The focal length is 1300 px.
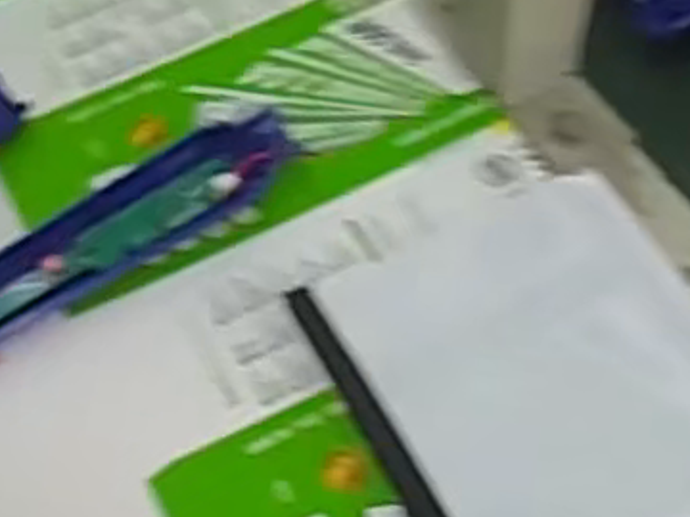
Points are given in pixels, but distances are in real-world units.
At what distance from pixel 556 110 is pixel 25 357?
9.68 inches

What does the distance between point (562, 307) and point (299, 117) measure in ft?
0.452

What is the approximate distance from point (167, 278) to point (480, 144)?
5.62 inches

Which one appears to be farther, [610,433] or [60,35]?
[60,35]

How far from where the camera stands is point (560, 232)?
523 mm

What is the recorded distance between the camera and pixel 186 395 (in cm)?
48.9

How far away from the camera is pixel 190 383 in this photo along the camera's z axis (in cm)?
49.2

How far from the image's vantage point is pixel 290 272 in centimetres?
51.7

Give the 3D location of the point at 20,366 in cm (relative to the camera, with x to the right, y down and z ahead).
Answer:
(-12.5, 4.2, 49.5)

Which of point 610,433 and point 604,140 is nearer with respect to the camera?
point 610,433

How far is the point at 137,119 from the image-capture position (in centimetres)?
56.1

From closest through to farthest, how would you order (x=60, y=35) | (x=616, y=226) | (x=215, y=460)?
1. (x=215, y=460)
2. (x=616, y=226)
3. (x=60, y=35)

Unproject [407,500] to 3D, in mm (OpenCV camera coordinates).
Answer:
(22, 86, 464)

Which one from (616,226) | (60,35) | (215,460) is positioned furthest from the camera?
(60,35)

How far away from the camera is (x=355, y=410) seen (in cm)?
48.5

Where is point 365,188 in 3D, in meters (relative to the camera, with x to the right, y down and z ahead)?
(0.008, -0.029, 0.540)

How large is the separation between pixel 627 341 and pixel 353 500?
0.397ft

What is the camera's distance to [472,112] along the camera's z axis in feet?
1.848

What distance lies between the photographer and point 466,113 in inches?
22.12

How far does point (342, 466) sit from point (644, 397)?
0.376 feet

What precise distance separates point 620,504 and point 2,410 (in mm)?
228

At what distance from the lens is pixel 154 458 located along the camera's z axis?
475 mm

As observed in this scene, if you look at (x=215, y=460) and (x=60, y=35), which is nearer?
(x=215, y=460)
